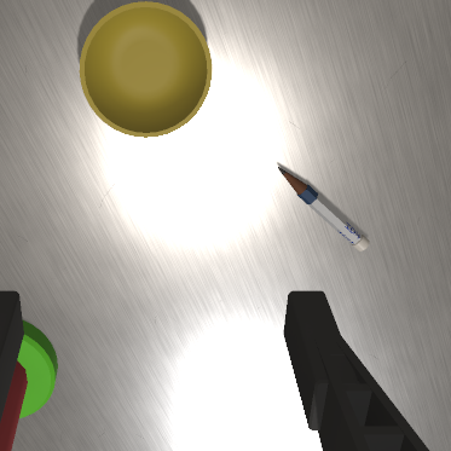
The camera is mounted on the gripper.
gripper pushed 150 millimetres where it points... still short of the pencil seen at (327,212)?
yep
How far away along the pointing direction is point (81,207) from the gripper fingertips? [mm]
around 297 millimetres
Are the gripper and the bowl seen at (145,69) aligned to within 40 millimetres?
yep
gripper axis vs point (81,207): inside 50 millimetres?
nope
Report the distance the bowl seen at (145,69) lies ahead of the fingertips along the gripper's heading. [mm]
around 298 millimetres
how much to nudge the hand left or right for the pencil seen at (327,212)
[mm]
right: 118 millimetres
